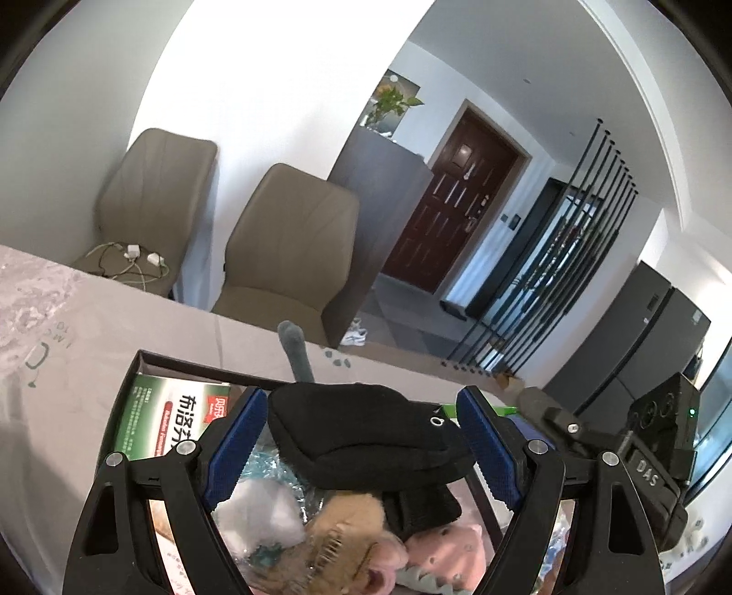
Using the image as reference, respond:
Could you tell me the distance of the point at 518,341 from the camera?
91.72 inches

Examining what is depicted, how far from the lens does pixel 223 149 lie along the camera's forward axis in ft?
2.744

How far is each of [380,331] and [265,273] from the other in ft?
4.143

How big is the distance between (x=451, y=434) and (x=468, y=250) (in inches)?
125.35

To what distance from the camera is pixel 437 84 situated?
6.199ft

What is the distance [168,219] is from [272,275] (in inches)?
18.17

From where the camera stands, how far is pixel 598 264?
6.136 feet

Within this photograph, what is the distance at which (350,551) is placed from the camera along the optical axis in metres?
0.110

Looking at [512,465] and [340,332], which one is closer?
[512,465]

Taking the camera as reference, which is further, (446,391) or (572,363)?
(572,363)

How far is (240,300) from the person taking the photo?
940 millimetres

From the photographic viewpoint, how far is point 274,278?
1.034 metres

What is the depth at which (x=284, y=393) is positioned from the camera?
170 mm

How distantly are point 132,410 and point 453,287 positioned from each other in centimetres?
337.8

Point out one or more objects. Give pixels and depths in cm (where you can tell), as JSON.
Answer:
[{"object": "table", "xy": [91, 329]}, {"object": "brown entrance door", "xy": [453, 201], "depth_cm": 279.4}]

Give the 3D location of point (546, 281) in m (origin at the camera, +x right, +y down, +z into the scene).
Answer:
(1.589, -0.278, 2.082)

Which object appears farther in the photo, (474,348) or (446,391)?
(474,348)

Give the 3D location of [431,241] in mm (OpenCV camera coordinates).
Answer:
(756, -800, 3025)
